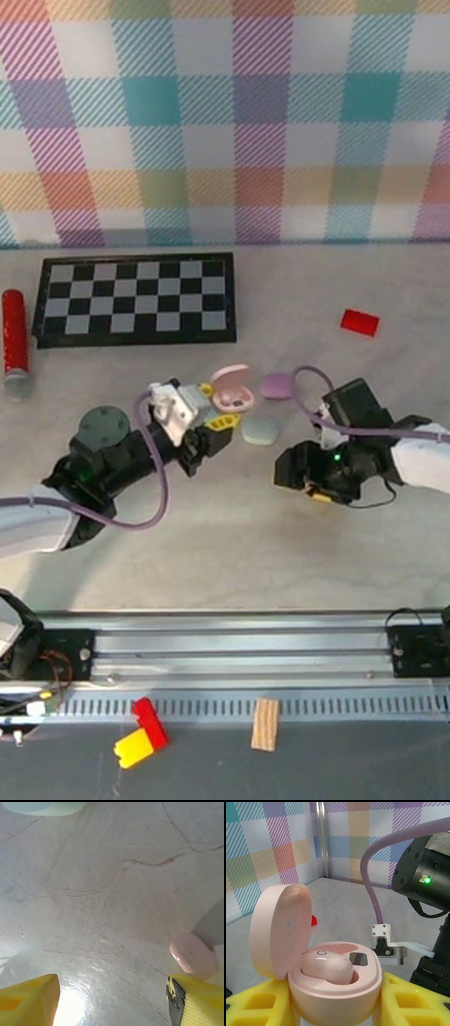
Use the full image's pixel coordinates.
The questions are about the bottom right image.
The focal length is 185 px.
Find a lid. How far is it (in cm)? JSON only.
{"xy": [280, 931], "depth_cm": 7.4}
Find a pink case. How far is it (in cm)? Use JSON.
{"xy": [337, 989], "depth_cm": 6.1}
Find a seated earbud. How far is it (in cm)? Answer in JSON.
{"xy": [326, 968], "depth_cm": 6.8}
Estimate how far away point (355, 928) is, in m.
0.463
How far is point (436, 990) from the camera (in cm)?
17.2
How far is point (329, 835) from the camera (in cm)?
78.7
